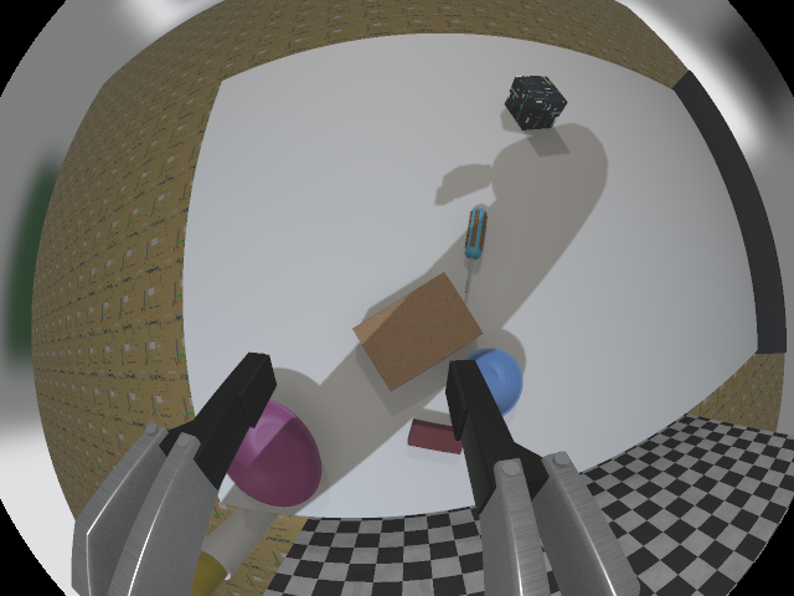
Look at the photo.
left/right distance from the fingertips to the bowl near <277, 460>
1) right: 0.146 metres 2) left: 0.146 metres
2)
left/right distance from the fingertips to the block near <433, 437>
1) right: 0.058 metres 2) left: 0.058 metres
1)
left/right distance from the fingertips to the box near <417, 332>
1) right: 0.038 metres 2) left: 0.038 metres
1)
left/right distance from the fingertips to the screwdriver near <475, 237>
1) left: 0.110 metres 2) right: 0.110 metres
2)
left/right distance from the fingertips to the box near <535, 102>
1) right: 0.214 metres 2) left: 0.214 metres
1)
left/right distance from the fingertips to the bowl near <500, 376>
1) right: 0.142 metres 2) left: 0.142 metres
1)
